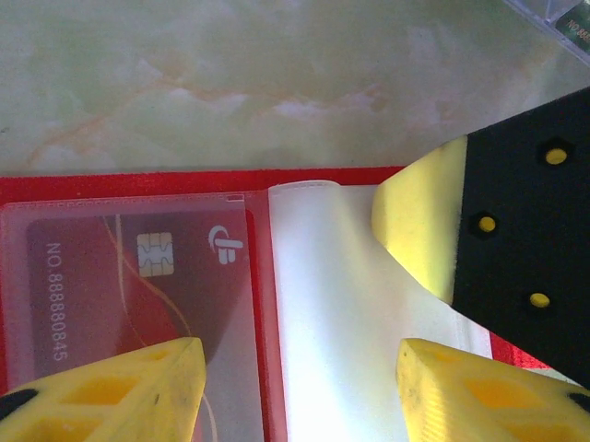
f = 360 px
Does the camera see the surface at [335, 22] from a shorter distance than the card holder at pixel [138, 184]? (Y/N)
N
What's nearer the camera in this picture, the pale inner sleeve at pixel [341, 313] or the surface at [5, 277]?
The surface at [5, 277]
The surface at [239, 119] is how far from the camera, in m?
0.107 m
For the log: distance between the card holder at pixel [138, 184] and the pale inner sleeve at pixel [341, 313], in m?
0.066 m
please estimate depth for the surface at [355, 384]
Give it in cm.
10.4 cm
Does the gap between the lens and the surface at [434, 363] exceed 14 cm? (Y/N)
N
